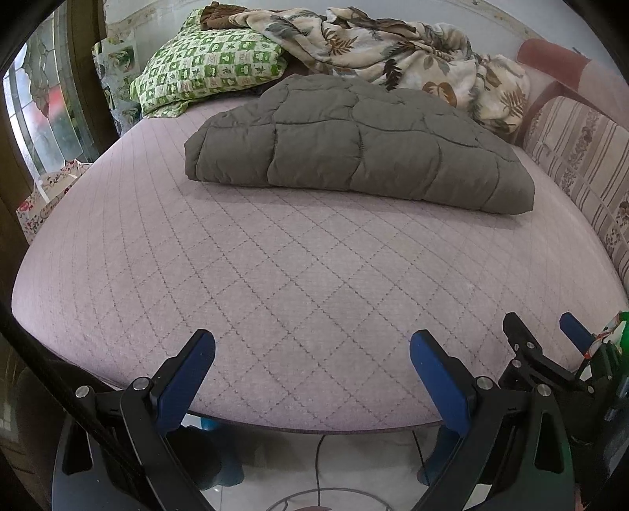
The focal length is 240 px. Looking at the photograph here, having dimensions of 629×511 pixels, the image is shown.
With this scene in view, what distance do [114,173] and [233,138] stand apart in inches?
14.46

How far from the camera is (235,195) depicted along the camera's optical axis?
30.0cm

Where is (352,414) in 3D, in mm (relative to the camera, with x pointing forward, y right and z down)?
(152, 29, 112)

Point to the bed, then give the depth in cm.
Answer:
[275,283], 21.5 cm

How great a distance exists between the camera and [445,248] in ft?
0.809

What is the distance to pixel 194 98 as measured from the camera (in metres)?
0.546

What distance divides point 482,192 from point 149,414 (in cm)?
37.0

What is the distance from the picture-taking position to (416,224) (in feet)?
0.891

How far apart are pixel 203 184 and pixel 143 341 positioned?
0.233 meters

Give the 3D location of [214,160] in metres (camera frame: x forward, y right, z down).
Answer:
(0.261, -0.121, -0.126)

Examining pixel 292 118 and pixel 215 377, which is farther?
pixel 292 118

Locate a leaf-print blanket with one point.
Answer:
(385, 51)

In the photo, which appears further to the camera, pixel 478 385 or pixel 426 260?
pixel 426 260

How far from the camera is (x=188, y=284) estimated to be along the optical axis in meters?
0.210

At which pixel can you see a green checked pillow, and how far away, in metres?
[208, 71], 0.457 metres

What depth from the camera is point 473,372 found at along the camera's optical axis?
6.42 inches

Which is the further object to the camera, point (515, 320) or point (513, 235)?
point (513, 235)

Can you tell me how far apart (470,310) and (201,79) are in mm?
775

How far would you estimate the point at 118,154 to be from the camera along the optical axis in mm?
437

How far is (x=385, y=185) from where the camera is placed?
0.884 ft
